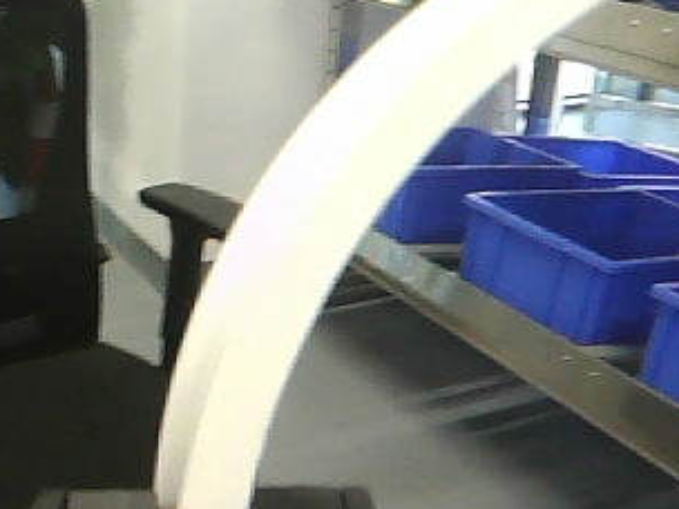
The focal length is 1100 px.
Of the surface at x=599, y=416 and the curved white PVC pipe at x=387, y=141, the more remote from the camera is the surface at x=599, y=416.
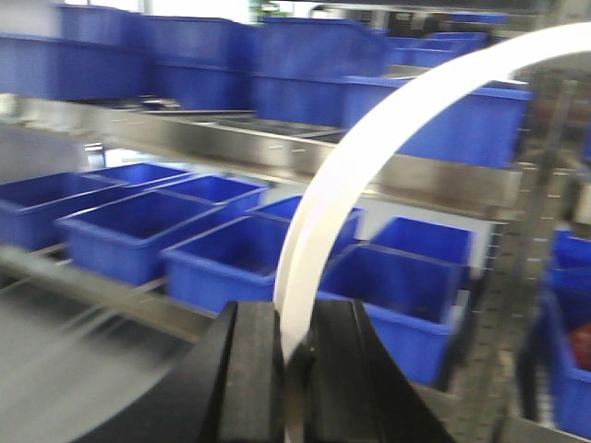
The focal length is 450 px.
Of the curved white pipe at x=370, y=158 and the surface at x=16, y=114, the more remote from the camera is the surface at x=16, y=114.
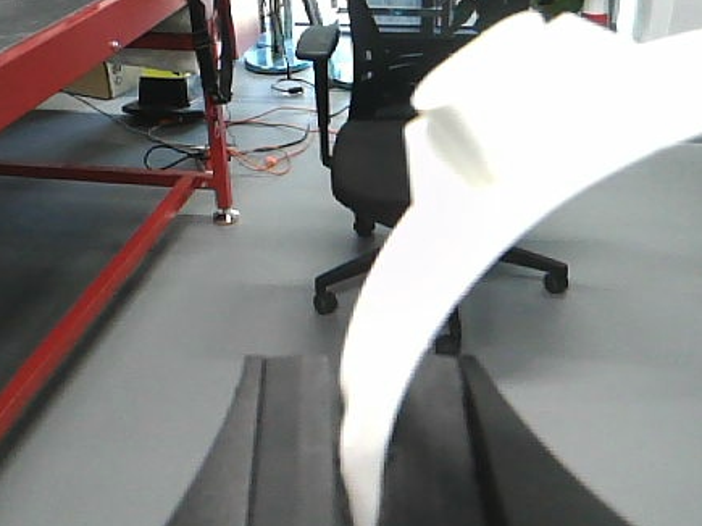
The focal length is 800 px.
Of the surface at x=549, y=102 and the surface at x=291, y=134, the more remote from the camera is the surface at x=291, y=134.
